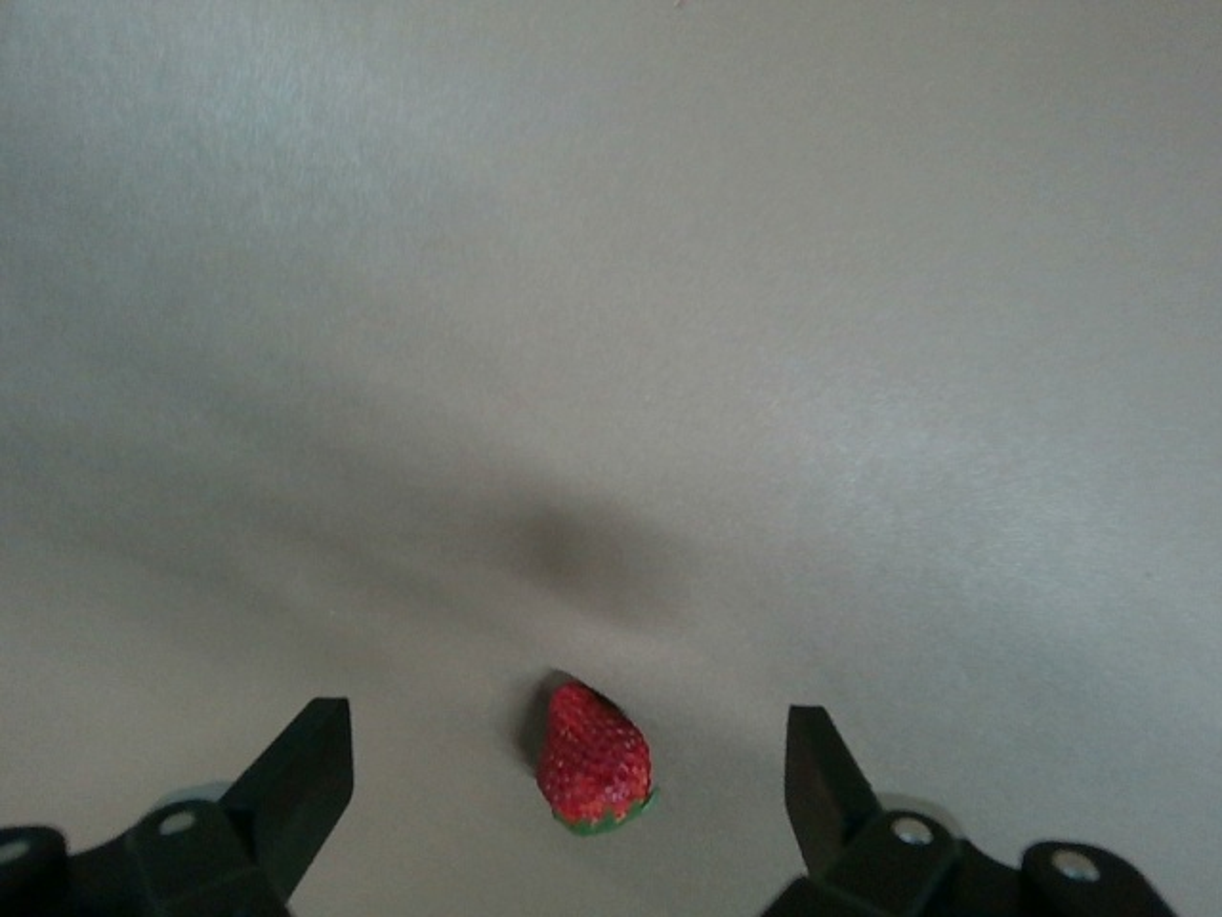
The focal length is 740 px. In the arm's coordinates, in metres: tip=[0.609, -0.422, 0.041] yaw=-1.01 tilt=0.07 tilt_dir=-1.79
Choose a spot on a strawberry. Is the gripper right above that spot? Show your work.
Strawberry: at (594, 759)
Where the gripper would land: (572, 666)
Offset right in the image ≈ 0.006 m
Offset up in the image ≈ -0.021 m
Image right, in the arm's axes = (cos(yaw), sin(yaw)) = (cos(-1.01), sin(-1.01)) = (0.532, -0.847)
Image up, in the arm's axes = (-sin(yaw), cos(yaw)) = (0.847, 0.532)
Move = offset right * image right + offset up * image up = 0.006 * (0.532, -0.847) + (-0.021) * (0.847, 0.532) = (-0.015, -0.016) m
New position = tip + move = (0.609, -0.422) + (-0.015, -0.016) = (0.594, -0.438) m
Length of the move = sqrt((-0.015)^2 + (-0.016)^2) = 0.022 m
Lined up (within 0.02 m)? 0.022 >= 0.02, so no
